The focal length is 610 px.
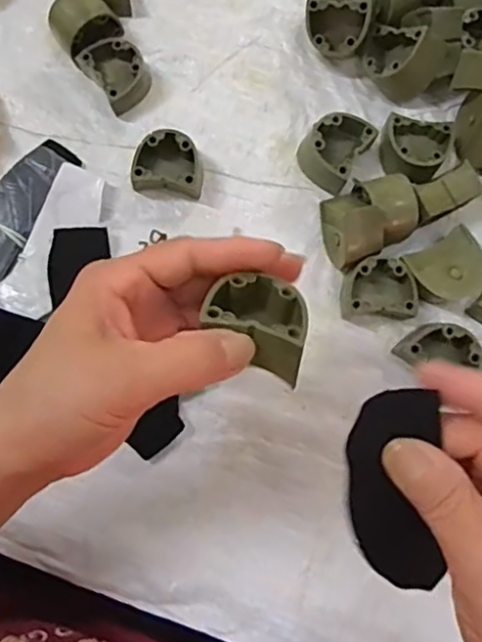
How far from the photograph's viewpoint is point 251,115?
1.435 feet

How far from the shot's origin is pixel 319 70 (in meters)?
0.447

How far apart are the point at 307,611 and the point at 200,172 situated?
0.281m

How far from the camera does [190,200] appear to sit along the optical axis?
0.428 m

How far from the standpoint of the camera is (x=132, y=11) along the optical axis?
444mm

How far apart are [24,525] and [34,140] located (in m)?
0.257

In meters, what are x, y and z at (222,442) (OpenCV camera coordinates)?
(-0.012, 0.074, 0.389)

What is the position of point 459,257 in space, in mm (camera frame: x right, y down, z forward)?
(142, -43, 403)

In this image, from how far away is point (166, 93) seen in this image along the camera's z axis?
43.8 cm

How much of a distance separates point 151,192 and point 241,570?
251 millimetres

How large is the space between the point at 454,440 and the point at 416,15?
12.50 inches

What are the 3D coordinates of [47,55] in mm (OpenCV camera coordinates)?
(-146, -201, 439)

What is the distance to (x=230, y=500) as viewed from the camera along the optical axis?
15.20 inches

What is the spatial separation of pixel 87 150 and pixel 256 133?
123 mm

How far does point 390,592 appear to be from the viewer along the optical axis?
14.62 inches

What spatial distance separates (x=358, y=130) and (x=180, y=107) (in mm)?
130

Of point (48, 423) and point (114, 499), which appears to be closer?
point (48, 423)

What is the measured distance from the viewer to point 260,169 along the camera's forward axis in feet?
1.405

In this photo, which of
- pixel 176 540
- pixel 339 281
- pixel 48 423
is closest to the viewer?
pixel 48 423

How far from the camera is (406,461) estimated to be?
0.240m

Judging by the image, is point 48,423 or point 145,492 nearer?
point 48,423

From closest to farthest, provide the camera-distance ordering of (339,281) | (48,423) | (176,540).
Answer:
1. (48,423)
2. (176,540)
3. (339,281)

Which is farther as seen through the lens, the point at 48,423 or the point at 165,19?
the point at 165,19
